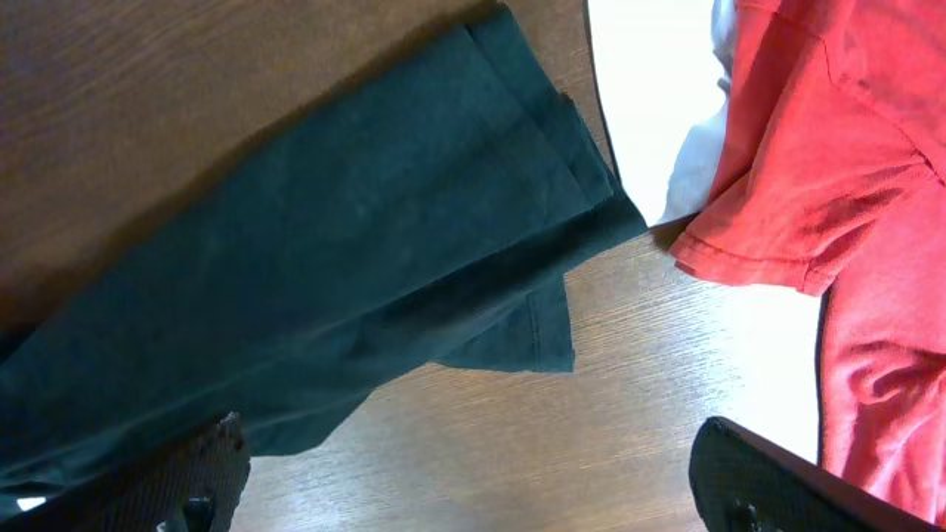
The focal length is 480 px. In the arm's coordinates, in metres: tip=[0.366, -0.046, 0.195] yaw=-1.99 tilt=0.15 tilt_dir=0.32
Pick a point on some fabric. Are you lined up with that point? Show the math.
Fabric: at (370, 259)
Going straight down, the gripper lands at: (504, 221)
Gap right in the image ≈ -0.081 m
Gap up in the image ≈ -0.026 m
Image right, in the arm's axes = (cos(yaw), sin(yaw)) = (cos(-1.99), sin(-1.99)) = (-0.407, -0.913)
Image up, in the arm's axes = (-sin(yaw), cos(yaw)) = (0.913, -0.407)
Move = gap right · image right + gap up · image up = -0.081 · (-0.407, -0.913) + (-0.026) · (0.913, -0.407) = (0.009, 0.085) m
Goal = tip + move = (0.366, -0.046) + (0.009, 0.085) = (0.375, 0.039) m
Distance to move = √(0.009² + 0.085²) = 0.085 m
Lined up (within 0.02 m)? 0.085 ≥ 0.02, so no
